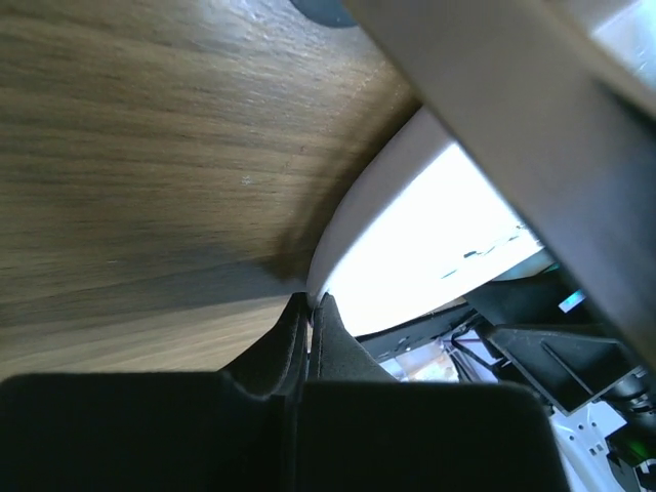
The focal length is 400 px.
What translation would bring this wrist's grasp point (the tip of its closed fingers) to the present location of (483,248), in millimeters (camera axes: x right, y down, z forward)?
(83, -20, 53)

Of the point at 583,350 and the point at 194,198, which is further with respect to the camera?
the point at 583,350

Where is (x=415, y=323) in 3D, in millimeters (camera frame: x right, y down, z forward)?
(86, 73, 407)

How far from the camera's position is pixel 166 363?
154 millimetres

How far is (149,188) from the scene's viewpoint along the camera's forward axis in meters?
0.07

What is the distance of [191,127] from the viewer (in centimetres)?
6.6

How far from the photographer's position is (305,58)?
2.54 inches

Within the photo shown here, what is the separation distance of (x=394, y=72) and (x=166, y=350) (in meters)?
0.12

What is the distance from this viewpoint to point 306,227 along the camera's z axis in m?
0.11

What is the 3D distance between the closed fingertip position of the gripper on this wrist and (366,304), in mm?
46

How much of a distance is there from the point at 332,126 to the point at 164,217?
39 millimetres

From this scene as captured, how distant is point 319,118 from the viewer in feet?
0.26

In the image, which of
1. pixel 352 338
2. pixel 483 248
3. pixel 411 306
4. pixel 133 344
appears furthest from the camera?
pixel 411 306

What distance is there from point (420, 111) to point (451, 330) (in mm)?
496

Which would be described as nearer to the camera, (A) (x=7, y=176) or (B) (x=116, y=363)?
(A) (x=7, y=176)

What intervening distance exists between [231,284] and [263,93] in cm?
6.9

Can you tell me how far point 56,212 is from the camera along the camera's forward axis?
0.220 feet

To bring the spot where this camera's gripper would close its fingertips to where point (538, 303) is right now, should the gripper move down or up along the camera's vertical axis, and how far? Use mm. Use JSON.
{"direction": "down", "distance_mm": 26}

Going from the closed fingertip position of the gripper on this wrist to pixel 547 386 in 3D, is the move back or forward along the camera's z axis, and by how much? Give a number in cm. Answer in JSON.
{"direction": "forward", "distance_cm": 13.6}

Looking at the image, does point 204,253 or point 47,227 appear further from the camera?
point 204,253

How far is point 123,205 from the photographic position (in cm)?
7.3

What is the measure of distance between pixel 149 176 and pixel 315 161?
0.115 ft

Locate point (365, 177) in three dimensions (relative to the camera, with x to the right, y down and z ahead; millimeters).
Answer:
(8, -18, 98)

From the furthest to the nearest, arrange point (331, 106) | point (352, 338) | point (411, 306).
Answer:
point (411, 306), point (352, 338), point (331, 106)

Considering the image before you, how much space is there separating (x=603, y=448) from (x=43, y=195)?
61.2 cm

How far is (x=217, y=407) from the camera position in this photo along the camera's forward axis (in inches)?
1.47

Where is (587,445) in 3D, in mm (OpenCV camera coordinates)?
(317, 240, 490)
